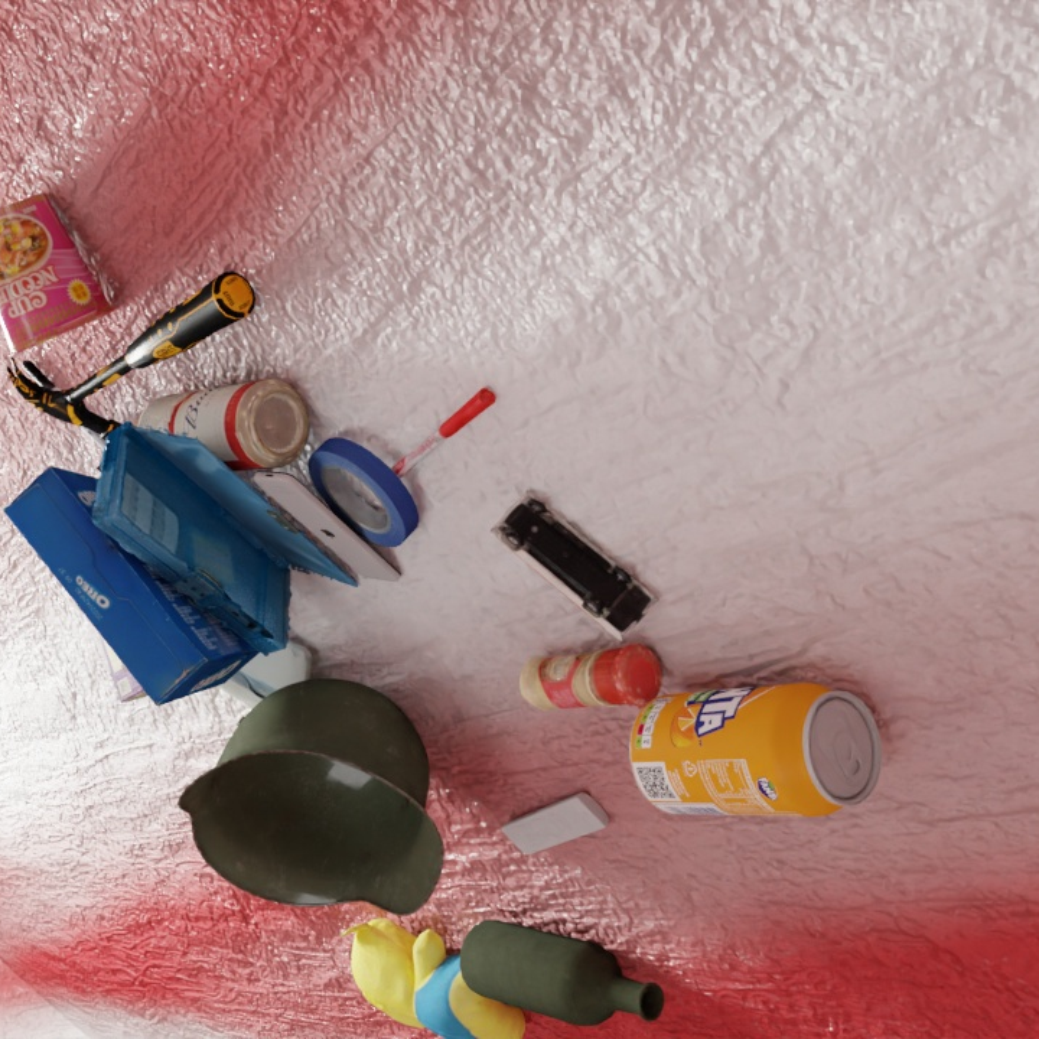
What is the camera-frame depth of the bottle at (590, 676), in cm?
92.9
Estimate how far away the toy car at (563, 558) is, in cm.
87.8
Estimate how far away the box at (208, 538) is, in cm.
104.2
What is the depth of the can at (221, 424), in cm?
104.3
